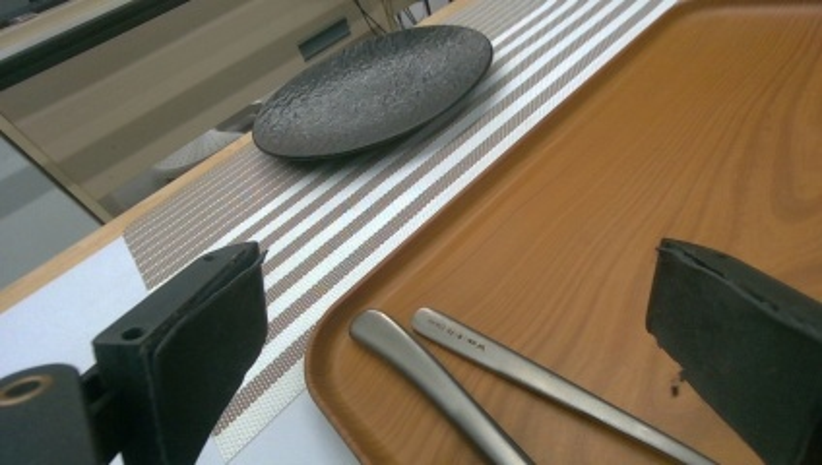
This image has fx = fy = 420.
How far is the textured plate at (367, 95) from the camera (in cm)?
33.3
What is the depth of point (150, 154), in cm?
123.3
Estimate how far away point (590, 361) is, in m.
0.150
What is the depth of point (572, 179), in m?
0.220
